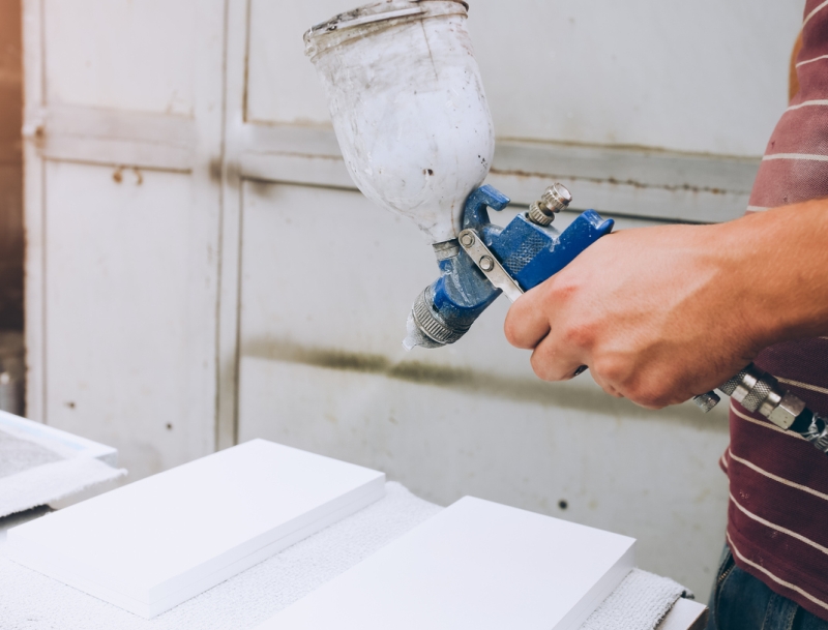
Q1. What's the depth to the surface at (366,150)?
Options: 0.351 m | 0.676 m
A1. 0.676 m

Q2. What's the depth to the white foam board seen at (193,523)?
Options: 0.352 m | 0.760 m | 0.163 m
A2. 0.760 m

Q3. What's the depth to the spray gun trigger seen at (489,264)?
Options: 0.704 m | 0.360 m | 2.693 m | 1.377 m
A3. 0.704 m

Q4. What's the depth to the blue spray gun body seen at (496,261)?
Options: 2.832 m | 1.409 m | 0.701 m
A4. 0.701 m

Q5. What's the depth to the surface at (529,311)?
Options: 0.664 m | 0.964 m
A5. 0.664 m

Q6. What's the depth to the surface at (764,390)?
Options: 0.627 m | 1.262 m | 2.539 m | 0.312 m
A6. 0.627 m

